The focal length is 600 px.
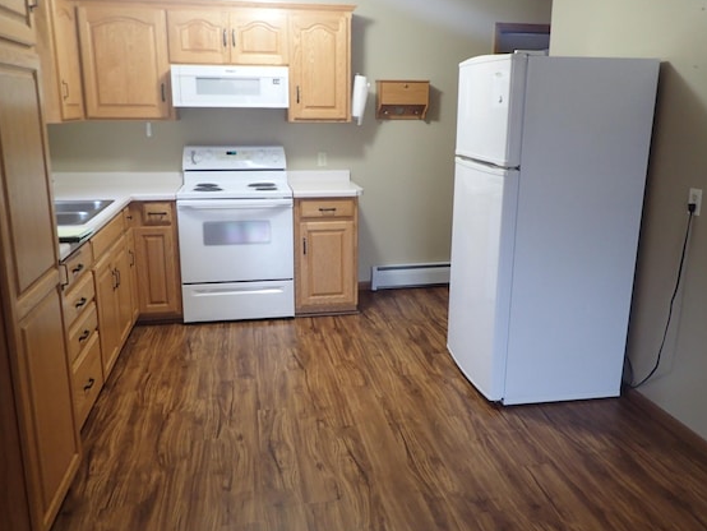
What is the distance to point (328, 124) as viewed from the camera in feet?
14.6

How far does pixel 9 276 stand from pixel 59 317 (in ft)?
1.66

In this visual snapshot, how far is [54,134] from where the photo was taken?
13.6 ft

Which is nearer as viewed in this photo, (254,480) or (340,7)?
(254,480)

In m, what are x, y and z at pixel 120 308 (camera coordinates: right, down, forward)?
(-1.33, 0.24, 3.47)

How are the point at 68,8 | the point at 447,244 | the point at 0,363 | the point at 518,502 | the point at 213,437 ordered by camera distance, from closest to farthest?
the point at 0,363
the point at 518,502
the point at 213,437
the point at 68,8
the point at 447,244

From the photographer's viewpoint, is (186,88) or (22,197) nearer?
(22,197)

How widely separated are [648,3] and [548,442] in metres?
2.05

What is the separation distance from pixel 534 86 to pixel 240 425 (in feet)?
6.59

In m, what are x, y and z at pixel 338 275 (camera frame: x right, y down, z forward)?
(-0.10, 0.07, 4.16)

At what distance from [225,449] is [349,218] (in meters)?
1.94

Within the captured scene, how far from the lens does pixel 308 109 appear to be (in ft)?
13.5

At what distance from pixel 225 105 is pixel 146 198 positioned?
2.60ft

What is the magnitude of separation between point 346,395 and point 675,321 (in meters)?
1.59

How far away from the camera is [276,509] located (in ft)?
7.21

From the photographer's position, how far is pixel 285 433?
2707 mm

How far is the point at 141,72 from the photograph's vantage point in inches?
153

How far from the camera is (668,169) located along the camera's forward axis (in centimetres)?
270

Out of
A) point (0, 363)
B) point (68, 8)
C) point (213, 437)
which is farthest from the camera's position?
point (68, 8)

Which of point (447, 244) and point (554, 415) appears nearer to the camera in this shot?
point (554, 415)

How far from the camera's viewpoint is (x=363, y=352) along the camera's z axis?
3598mm

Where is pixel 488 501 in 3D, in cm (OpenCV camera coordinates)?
(50, 88, 224)

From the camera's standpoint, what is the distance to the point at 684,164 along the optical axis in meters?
2.60
